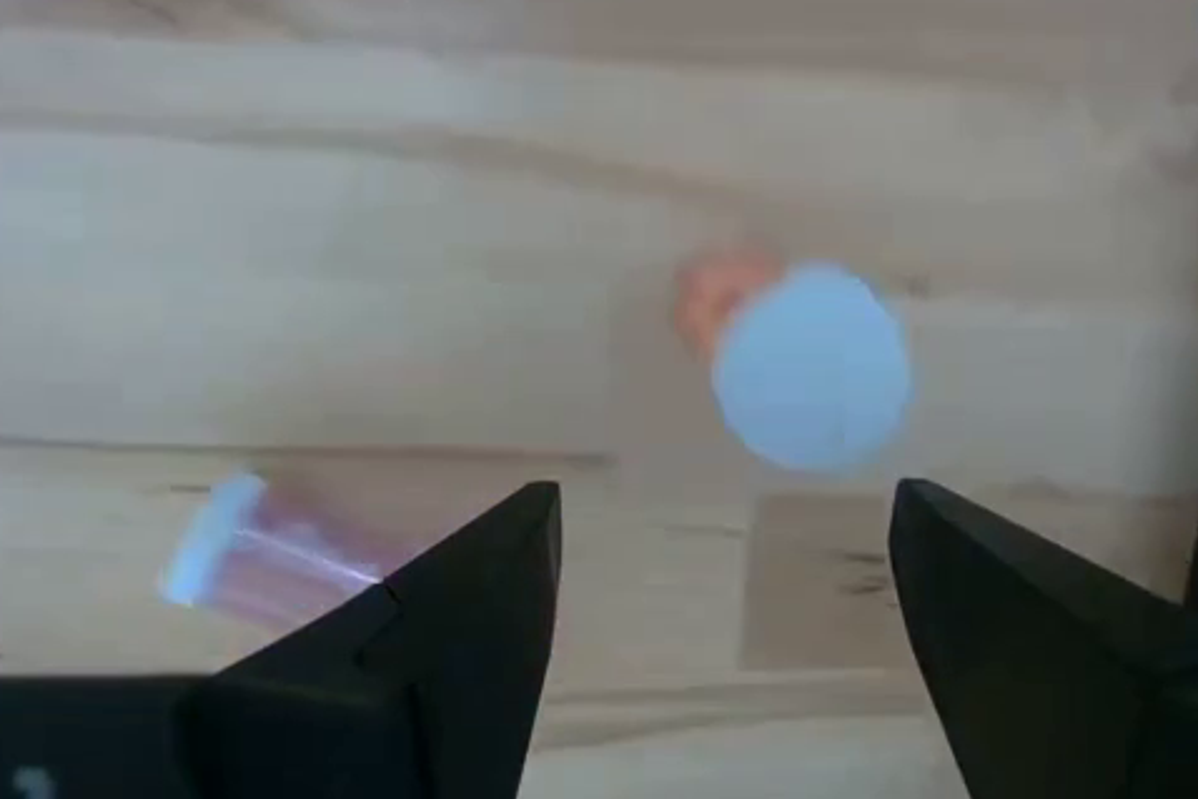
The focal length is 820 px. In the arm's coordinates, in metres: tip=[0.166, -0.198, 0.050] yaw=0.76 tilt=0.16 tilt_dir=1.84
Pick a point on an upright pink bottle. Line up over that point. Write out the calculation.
Upright pink bottle: at (808, 366)
Going straight down, the gripper lands at: (681, 403)
Error right in the picture ~ 0.009 m
Error up in the picture ~ 0.020 m
Picture right, in the arm's axes = (cos(yaw), sin(yaw)) = (cos(0.76), sin(0.76)) = (0.725, 0.689)
Picture up, in the arm's axes = (-sin(yaw), cos(yaw)) = (-0.689, 0.725)
Move = error right * picture right + error up * picture up = 0.009 * (0.725, 0.689) + 0.020 * (-0.689, 0.725) = (-0.007, 0.021) m
Goal = tip + move = (0.166, -0.198) + (-0.007, 0.021) = (0.159, -0.177) m
Length of the move = sqrt((-0.007)**2 + 0.021**2) = 0.022 m
Already lined up (within 0.02 m)? 0.022 >= 0.02, so no
